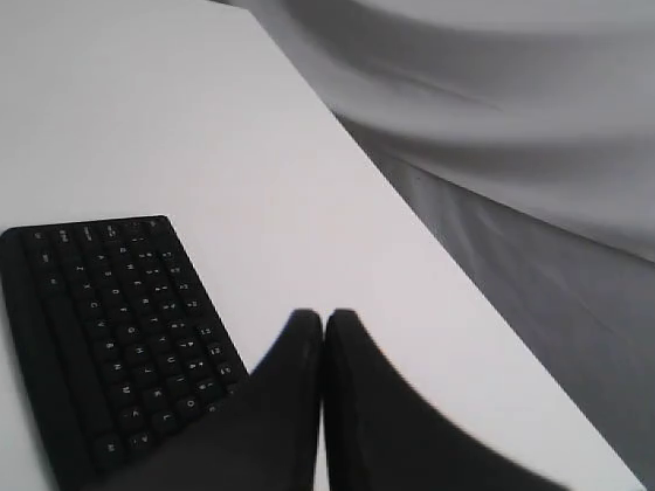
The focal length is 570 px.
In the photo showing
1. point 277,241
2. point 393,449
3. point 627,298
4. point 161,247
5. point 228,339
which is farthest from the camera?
point 627,298

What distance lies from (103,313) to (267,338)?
146mm

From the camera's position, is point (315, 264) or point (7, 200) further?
point (315, 264)

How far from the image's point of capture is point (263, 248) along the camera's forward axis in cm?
60.8

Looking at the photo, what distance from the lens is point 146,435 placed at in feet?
1.26

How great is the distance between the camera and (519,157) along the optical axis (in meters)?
1.20

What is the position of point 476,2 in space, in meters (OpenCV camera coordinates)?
(0.307, -0.500, 1.180)

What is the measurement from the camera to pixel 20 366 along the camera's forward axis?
0.40 meters

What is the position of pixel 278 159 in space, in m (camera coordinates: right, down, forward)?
(-0.064, -0.113, 0.749)

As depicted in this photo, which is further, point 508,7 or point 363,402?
point 508,7

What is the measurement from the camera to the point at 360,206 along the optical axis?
75.6 centimetres

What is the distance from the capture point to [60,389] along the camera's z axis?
386 mm

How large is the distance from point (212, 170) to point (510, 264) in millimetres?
817

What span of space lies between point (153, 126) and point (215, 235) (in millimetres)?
183

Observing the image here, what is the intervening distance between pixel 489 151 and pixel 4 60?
0.93 meters

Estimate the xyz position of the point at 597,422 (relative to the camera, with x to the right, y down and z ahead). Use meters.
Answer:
(0.540, 0.354, 1.196)

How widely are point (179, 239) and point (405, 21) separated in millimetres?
937

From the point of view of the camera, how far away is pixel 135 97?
0.70 meters

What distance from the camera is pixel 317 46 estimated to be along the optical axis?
1.48m

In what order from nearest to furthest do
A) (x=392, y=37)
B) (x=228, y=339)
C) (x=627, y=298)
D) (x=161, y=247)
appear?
(x=228, y=339) < (x=161, y=247) < (x=627, y=298) < (x=392, y=37)

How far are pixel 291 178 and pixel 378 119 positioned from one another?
0.76 m

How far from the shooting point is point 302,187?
725 millimetres

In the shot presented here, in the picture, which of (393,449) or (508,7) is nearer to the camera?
(393,449)
